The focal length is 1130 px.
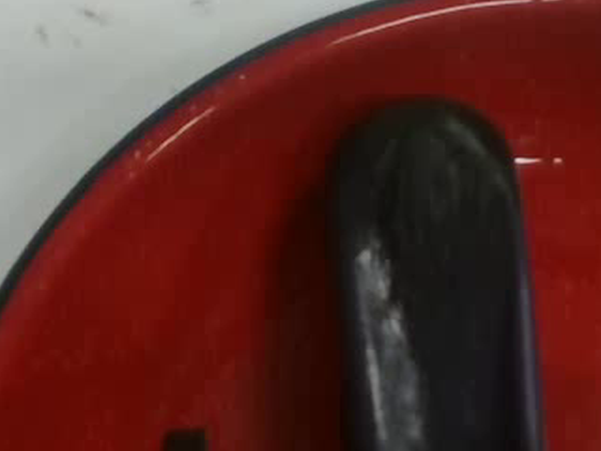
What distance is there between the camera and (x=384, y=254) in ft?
0.71

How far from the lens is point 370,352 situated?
0.685ft

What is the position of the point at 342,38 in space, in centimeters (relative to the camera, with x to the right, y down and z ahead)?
(0.9, -3.8, 23.4)

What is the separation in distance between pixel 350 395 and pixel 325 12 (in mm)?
108

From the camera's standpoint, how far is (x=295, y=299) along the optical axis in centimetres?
24.1

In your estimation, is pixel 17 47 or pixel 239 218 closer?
pixel 239 218

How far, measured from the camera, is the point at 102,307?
0.726 ft

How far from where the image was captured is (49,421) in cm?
21.3

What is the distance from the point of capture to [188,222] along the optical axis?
9.13 inches

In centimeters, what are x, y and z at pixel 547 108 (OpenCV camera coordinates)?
(5.4, -2.6, 25.2)

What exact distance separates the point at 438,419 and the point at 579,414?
0.151ft

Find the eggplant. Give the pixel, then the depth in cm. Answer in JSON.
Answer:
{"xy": [444, 373], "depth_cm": 20.7}

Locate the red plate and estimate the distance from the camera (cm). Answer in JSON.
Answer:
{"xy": [136, 352], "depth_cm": 22.7}

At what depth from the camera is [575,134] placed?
254 mm

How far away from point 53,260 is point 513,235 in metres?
0.09

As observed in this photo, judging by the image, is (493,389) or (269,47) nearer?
(493,389)

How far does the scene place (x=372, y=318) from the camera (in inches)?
8.31

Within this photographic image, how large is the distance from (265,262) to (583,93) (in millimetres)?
78
